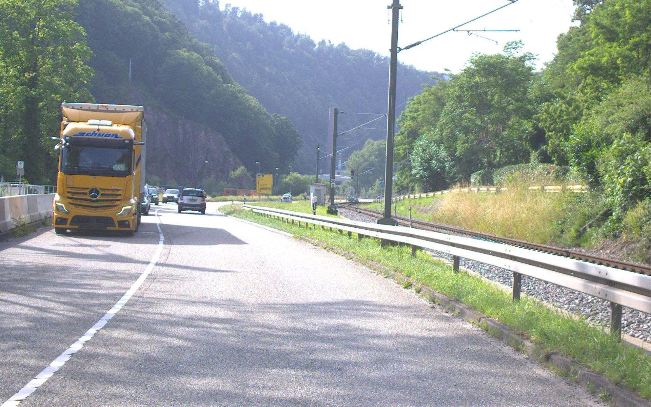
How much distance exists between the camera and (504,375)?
983 centimetres

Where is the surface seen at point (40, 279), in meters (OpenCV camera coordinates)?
(-4.55, 1.29, 18.66)

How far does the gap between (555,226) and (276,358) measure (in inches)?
1160

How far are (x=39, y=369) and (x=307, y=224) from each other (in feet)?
107

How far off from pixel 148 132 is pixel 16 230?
718 cm

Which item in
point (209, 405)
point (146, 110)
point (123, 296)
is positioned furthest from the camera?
point (146, 110)

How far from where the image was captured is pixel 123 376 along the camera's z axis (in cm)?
943

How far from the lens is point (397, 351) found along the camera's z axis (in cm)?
1121

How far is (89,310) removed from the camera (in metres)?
14.5

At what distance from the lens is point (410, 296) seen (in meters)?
17.0

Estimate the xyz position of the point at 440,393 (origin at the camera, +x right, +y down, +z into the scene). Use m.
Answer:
(0.90, 1.47, 8.86)

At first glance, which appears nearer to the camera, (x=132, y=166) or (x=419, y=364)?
(x=419, y=364)

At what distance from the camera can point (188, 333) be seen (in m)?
12.4

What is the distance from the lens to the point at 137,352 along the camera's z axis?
10910 mm

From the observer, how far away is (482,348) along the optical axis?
11532 mm

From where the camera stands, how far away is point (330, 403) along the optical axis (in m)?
8.43

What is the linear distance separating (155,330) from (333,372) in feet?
10.9

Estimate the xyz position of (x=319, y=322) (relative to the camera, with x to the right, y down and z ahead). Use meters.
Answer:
(-0.05, 1.43, 13.52)

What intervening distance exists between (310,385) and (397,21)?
1040 inches

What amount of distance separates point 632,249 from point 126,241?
43.3ft

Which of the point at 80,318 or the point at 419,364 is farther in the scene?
the point at 80,318

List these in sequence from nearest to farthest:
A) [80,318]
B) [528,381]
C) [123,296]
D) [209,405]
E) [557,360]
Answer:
1. [209,405]
2. [528,381]
3. [557,360]
4. [80,318]
5. [123,296]

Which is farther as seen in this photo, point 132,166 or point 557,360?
point 132,166
